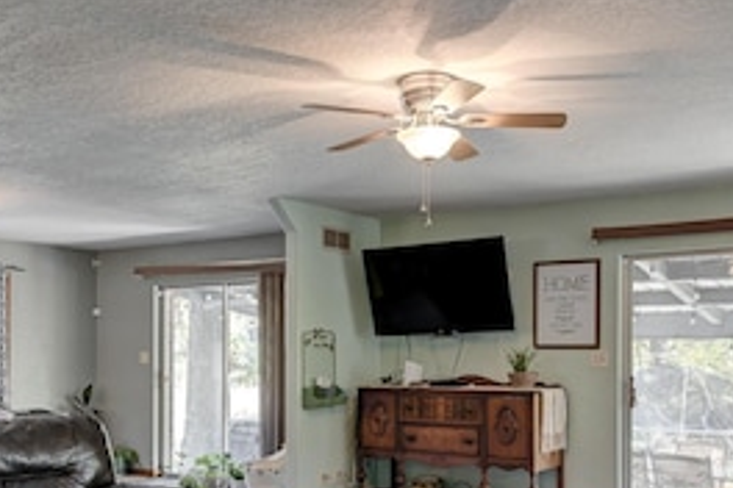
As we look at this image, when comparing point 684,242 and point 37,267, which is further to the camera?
point 37,267

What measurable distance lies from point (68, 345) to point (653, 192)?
19.5 ft

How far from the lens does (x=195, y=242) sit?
28.7 ft

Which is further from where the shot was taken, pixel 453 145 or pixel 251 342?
pixel 251 342

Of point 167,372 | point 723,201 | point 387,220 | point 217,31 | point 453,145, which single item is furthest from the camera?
point 167,372

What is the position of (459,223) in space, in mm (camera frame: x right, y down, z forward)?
(727, -142, 7163)

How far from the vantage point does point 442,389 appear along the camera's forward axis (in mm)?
6506

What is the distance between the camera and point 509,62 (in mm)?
3486

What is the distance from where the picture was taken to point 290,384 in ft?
21.3

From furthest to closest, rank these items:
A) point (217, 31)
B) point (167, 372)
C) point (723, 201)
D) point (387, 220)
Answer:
point (167, 372)
point (387, 220)
point (723, 201)
point (217, 31)

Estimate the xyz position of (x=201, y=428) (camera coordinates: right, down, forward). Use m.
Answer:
(-1.60, 1.80, 8.59)

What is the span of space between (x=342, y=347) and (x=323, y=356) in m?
0.26

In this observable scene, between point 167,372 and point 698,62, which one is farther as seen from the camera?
point 167,372

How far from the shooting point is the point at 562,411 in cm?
645

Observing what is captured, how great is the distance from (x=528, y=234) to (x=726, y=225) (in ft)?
4.68

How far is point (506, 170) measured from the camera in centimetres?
553

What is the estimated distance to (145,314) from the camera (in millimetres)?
9006

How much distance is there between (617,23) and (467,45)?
1.67 feet

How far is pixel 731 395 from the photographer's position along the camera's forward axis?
234 inches

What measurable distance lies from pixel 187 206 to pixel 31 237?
8.14ft

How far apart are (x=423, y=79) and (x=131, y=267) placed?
20.6ft

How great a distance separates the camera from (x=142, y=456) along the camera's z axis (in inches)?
347

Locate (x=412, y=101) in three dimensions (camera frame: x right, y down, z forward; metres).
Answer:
(0.18, -0.55, 3.65)
